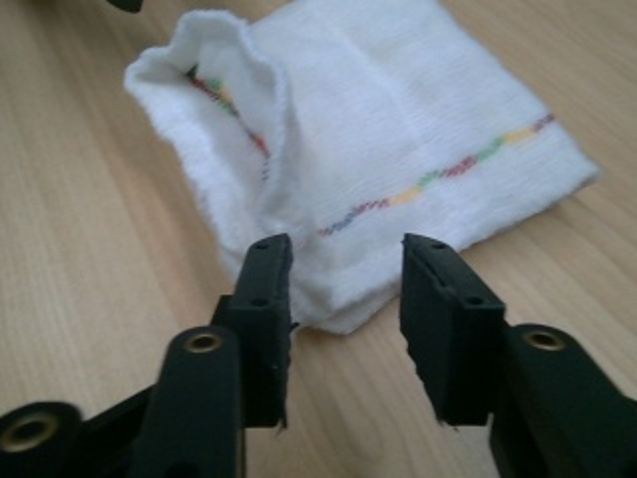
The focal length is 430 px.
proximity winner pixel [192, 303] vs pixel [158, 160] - pixel [192, 303]
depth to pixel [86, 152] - 18 centimetres
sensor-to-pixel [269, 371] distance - 7 centimetres
